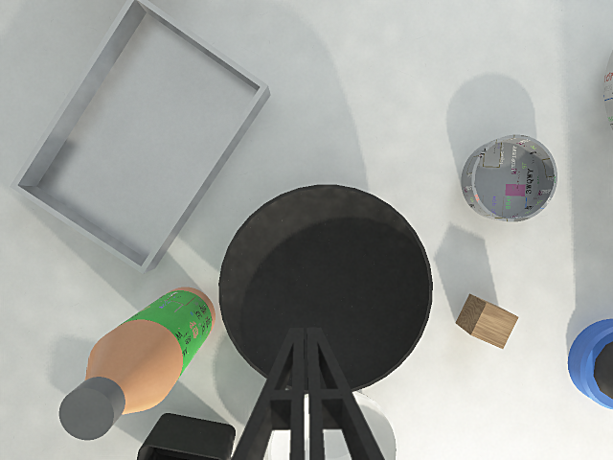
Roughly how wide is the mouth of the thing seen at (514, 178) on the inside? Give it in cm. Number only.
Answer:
7.6
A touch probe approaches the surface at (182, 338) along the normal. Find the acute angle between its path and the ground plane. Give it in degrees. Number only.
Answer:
0
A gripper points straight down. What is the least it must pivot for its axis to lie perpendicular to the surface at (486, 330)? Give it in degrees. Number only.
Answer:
0
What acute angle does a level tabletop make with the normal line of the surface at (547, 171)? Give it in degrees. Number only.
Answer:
1
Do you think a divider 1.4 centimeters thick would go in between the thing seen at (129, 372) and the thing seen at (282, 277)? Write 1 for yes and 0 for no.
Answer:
1
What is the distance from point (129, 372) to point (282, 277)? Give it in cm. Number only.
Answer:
16.8
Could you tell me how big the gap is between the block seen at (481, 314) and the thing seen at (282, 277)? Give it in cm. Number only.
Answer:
6.2
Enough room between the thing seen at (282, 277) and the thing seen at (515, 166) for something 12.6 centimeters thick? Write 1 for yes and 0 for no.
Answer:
0
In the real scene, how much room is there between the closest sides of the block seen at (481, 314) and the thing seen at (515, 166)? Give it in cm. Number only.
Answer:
7.9
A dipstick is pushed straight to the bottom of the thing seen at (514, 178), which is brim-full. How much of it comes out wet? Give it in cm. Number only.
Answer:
2.1
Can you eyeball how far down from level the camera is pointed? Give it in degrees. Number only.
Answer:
85
